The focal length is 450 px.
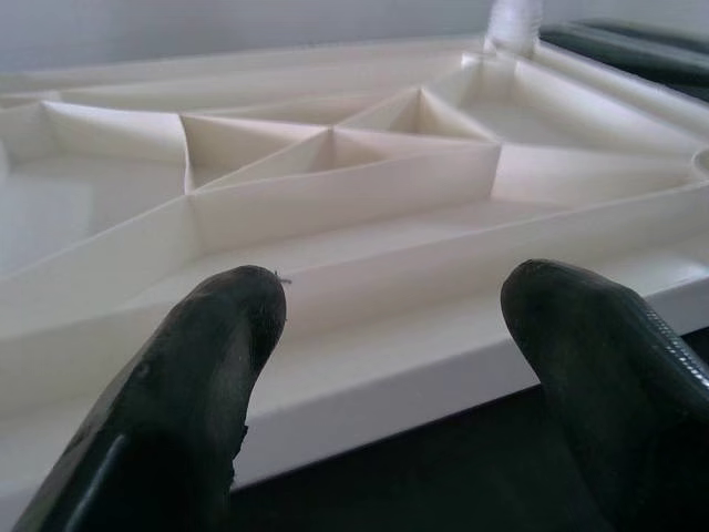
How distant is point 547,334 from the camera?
8.3 cm

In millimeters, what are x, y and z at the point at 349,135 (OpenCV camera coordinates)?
(-4, -64, 225)

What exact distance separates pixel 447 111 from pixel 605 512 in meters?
0.250

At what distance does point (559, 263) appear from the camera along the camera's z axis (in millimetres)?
91

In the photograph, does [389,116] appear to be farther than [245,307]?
Yes

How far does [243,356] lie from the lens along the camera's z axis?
76mm

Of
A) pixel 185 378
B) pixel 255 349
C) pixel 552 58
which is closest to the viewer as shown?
pixel 185 378

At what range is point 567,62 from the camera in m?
0.356

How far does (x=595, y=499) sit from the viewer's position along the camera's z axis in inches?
2.81

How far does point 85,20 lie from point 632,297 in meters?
0.445

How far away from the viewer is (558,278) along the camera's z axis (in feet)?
0.275

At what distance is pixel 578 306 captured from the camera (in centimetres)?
7.5

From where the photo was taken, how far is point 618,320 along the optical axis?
68 millimetres

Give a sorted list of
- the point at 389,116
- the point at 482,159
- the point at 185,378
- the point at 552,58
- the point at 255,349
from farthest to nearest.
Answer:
the point at 552,58 > the point at 389,116 > the point at 482,159 > the point at 255,349 > the point at 185,378

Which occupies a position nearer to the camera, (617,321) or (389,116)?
(617,321)

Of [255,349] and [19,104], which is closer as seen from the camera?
[255,349]

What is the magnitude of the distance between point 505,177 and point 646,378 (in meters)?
0.179

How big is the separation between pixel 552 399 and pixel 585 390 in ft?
0.050

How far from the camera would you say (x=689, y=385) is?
58 millimetres

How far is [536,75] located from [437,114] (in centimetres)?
11.1

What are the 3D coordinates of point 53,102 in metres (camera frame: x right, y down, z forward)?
(-0.176, -0.094, 0.259)

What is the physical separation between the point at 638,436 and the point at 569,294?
26 mm

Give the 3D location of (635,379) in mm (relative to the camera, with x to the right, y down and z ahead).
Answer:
(38, 16, 62)
